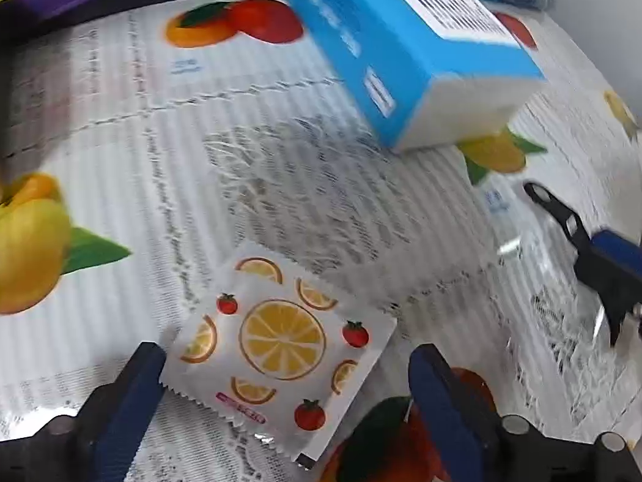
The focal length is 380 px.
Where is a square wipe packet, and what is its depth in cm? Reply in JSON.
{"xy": [282, 356], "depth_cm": 12.7}
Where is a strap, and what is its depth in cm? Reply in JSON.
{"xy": [547, 201], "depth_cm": 14.5}
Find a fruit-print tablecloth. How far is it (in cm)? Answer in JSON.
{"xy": [184, 129], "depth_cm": 15.9}
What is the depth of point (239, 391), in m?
0.121
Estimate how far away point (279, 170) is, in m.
0.157
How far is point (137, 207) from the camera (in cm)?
14.1
